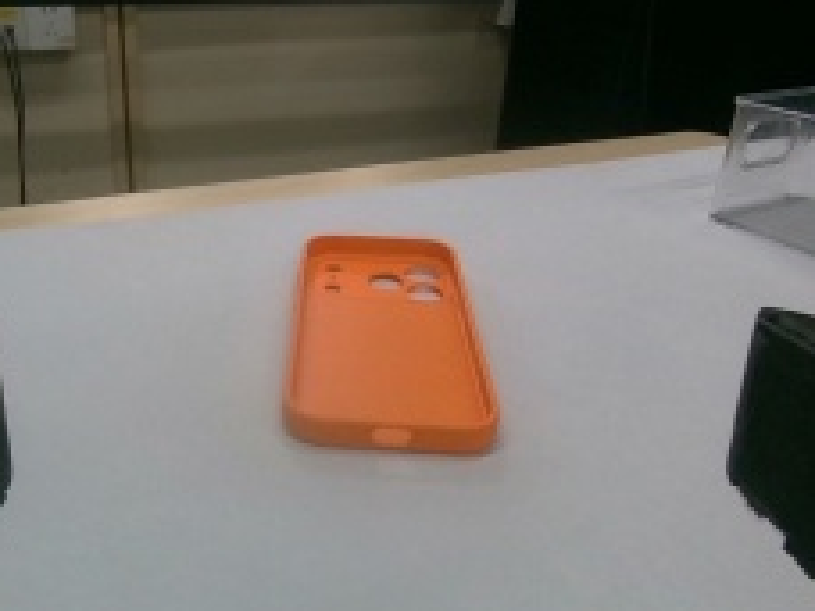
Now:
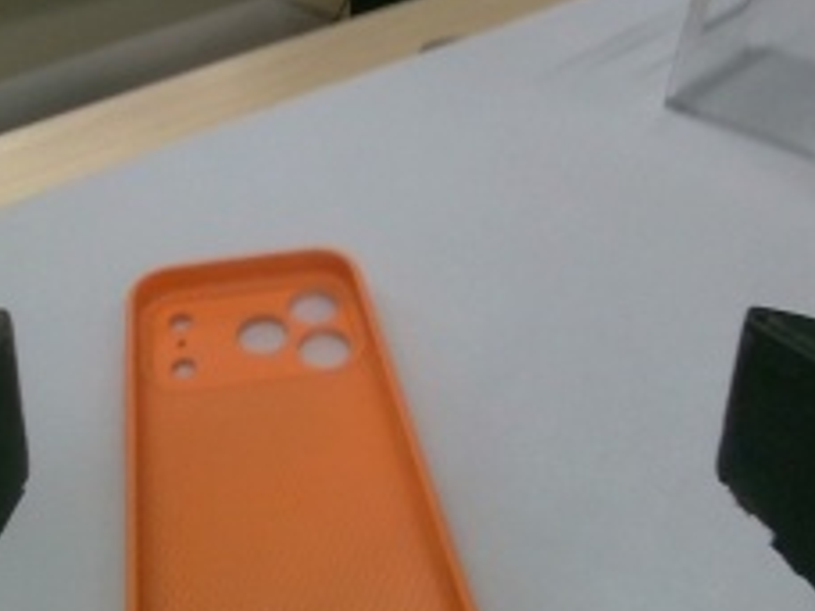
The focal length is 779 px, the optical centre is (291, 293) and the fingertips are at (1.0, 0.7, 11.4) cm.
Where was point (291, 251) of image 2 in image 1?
[415, 239]
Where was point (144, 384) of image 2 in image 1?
[307, 292]
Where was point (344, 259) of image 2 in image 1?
[449, 250]
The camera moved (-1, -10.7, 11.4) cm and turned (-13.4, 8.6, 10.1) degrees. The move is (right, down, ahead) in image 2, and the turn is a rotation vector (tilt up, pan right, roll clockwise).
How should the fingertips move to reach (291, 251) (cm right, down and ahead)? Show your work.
In image 1: (415, 239)
Lens distortion: small
Without the rotation = (415, 239) rotated by (13.4, -8.6, -10.1) degrees = (272, 40)
Shift in y = 40 - 251 = -211 px
Pixels from centre = 40 - 293 = -253 px
Depth = (focal length · move down - pixels from centre · move ahead) / shift = (779 · (-10.7) - (-253) · 11.4) / (-211) = (-8335.3 - (-2884.2)) / (-211) = -5451.1 / (-211) = 25.8 cm
Right of the camera = (x - centre x) · depth / focal length = (291 - 291) · 25.8 / 779 = 0.0 cm
Down from the camera = (y - centre y) · depth / focal length = (251 - 293) · 25.8 / 779 = -1.4 cm
From the fingertips = (right, down, depth) - fingertips = (0.0, -1.4, 25.8) - (1.0, 0.7, 11.4) = (-1.0, -2.1, 14.4) cm
Between the fingers? no
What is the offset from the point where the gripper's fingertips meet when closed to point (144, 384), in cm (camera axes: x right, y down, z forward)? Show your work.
In image 1: (307, 292)
Lens distortion: small
Without the rotation = (307, 292) rotated by (13.4, -8.6, -10.1) degrees = (171, 114)
Shift in y = 114 - 384 = -270 px
Pixels from centre = 114 - 293 = -179 px
Depth = (focal length · move down - pixels from centre · move ahead) / shift = (779 · (-10.7) - (-179) · 11.4) / (-270) = (-8335.3 - (-2040.6)) / (-270) = -6294.7 / (-270) = 23.3 cm
Right of the camera = (x - centre x) · depth / focal length = (144 - 291) · 23.3 / 779 = -4.4 cm
Down from the camera = (y - centre y) · depth / focal length = (384 - 293) · 23.3 / 779 = 2.7 cm
From the fingertips = (right, down, depth) - fingertips = (-4.4, 2.7, 23.3) - (1.0, 0.7, 11.4) = (-5.4, 2.0, 11.9) cm
Between the fingers? no
